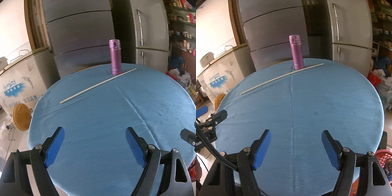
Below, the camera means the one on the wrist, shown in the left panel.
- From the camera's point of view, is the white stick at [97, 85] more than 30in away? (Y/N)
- N.
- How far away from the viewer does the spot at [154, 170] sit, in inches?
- 1.6in.
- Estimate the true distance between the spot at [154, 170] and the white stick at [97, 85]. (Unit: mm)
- 457mm.
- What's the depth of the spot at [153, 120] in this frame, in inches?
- 10.4in.
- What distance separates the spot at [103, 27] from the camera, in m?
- 0.616m.
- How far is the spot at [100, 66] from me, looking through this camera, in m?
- 0.724m.
